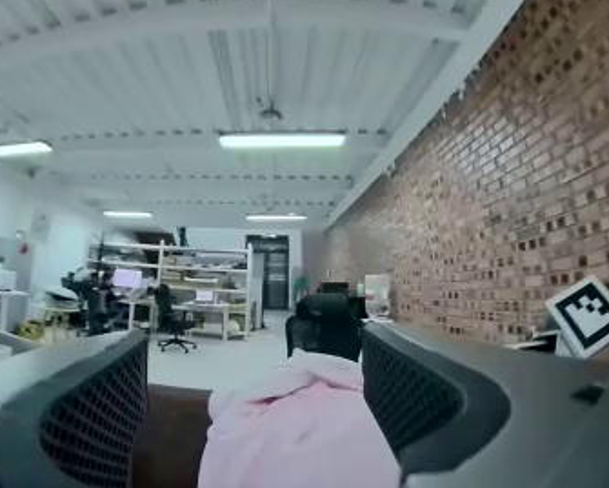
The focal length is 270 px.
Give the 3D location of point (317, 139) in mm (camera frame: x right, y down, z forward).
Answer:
(132, -934, 2355)

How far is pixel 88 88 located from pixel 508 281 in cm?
364.4

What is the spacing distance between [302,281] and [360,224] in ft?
5.579

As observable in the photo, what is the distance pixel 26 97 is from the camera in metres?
1.753

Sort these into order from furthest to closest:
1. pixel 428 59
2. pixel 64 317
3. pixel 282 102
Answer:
pixel 64 317 > pixel 282 102 > pixel 428 59

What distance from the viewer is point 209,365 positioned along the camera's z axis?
3.608 m

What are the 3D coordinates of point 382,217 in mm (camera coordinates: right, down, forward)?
(918, -293, 3204)

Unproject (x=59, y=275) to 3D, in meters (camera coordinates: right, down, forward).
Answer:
(-4.291, 0.761, 3.783)

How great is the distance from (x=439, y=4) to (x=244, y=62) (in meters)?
1.519

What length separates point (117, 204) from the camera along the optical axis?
4425 millimetres

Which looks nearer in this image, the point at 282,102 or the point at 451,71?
the point at 451,71

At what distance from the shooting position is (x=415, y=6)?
53.89 inches

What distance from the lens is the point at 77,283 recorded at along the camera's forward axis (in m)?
3.786

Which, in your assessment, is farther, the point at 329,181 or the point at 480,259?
the point at 329,181

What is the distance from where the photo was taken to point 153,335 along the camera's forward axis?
460.2 cm

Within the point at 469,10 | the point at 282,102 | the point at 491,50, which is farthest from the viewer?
the point at 282,102

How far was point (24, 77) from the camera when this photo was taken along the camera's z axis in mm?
1481

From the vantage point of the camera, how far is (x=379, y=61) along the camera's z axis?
1.905 m

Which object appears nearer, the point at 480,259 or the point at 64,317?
the point at 480,259

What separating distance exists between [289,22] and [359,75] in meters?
0.918

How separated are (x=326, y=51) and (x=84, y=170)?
4360 mm

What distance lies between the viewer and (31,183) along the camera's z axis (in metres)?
3.215

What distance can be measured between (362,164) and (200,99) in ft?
8.114
